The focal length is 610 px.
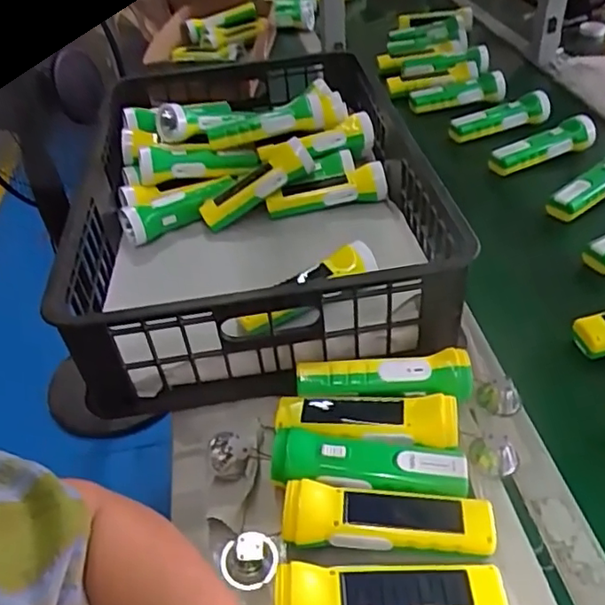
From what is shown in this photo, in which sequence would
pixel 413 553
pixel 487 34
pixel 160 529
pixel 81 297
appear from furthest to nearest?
pixel 487 34 → pixel 81 297 → pixel 413 553 → pixel 160 529

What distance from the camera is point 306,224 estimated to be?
0.844 meters

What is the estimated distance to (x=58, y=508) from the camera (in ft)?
1.057

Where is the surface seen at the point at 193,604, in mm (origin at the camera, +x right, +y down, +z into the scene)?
(-60, 168, 337)

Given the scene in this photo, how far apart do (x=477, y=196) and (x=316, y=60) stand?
34.0cm

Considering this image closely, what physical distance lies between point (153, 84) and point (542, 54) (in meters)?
1.002

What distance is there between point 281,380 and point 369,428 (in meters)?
0.114

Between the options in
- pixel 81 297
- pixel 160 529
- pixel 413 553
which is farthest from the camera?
pixel 81 297

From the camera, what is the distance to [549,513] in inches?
20.02

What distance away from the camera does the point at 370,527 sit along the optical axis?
470 mm

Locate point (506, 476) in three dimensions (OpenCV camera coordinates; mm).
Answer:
(180, 154, 535)

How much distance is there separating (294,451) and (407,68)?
0.958 meters

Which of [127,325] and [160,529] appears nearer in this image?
[160,529]

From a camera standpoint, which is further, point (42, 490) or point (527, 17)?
point (527, 17)

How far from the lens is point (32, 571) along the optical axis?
29.7 cm

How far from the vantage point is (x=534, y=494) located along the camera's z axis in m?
0.522

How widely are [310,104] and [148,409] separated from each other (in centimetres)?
49.1

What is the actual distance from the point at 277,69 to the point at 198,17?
42.6 centimetres

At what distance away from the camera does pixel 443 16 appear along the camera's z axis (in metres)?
1.554

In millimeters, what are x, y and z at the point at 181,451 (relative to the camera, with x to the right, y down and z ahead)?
(-115, 141, 577)

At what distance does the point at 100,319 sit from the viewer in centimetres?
52.5

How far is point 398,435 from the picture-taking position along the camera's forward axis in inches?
21.01

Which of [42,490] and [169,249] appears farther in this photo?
[169,249]
